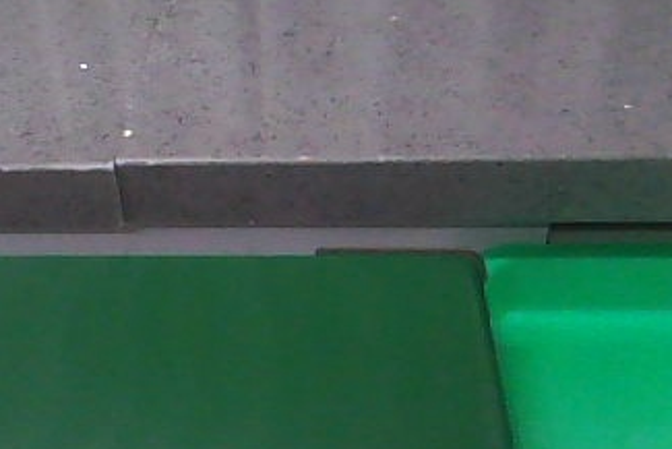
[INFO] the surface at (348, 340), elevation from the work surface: 2.8in
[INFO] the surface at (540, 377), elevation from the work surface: 0.0in
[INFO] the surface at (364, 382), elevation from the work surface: 2.8in
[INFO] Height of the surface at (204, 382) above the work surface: 2.8in
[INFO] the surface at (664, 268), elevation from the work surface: 1.1in
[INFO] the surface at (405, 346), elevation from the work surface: 2.8in
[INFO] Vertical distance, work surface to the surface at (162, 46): 3.6in
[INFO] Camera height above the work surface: 14.4in
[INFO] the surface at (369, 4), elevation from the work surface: 3.6in
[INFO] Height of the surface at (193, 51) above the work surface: 3.6in
